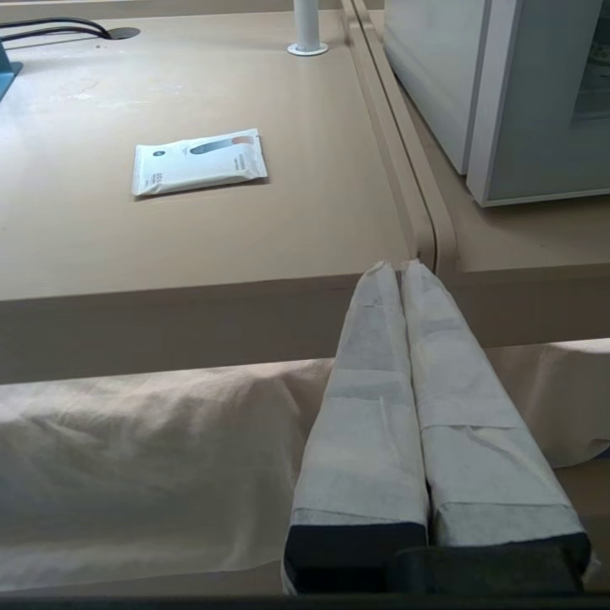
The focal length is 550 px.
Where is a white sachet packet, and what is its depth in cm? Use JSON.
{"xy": [220, 159], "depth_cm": 53.5}
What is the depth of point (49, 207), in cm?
49.3
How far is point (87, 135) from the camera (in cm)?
59.5
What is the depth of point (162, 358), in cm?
46.2
